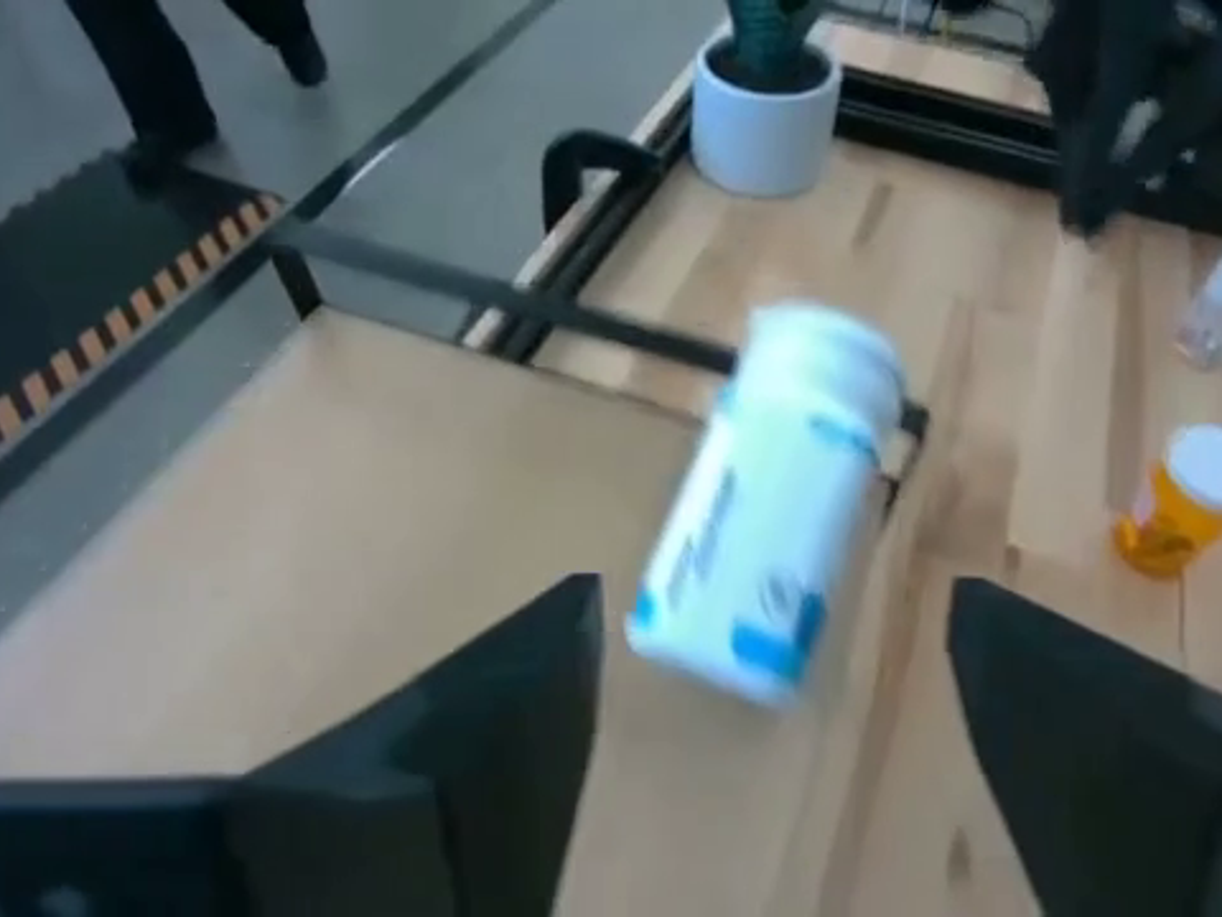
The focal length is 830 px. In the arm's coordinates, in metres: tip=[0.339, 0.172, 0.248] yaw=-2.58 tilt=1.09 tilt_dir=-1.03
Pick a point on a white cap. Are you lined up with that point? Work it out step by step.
White cap: pixel (1220, 469)
Going straight down, the gripper lands: below the image
Error right in the image ≈ 0.220 m
Error up in the image ≈ 0.181 m
Image right, in the arm's axes = (cos(yaw), sin(yaw)) = (cos(-2.58), sin(-2.58)) = (-0.846, -0.533)
Image up, in the arm's axes = (-sin(yaw), cos(yaw)) = (0.533, -0.846)
Move = error right × image right + error up × image up = 0.220 × (-0.846, -0.533) + 0.181 × (0.533, -0.846) = (-0.090, -0.270) m
Goal = tip + move = (0.339, 0.172) + (-0.090, -0.270) = (0.249, -0.098) m
Distance to move = √((-0.090)² + (-0.270)²) = 0.285 m
Lined up (within 0.02 m)? 0.285 ≥ 0.02, so no
